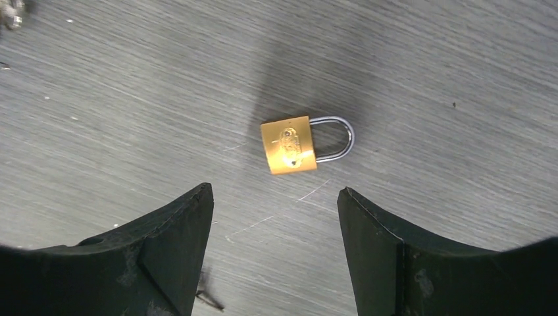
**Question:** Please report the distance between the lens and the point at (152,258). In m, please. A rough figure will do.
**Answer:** I'd say 0.08 meters.

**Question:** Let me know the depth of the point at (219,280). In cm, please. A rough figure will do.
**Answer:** That's 25 centimeters.

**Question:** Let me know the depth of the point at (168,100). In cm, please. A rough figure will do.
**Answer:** About 19 centimeters from the camera.

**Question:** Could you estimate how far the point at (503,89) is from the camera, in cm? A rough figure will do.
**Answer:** The depth is 17 centimeters.

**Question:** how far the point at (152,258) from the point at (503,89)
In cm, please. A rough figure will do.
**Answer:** 20 centimeters

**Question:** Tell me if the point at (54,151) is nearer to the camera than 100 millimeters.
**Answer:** no

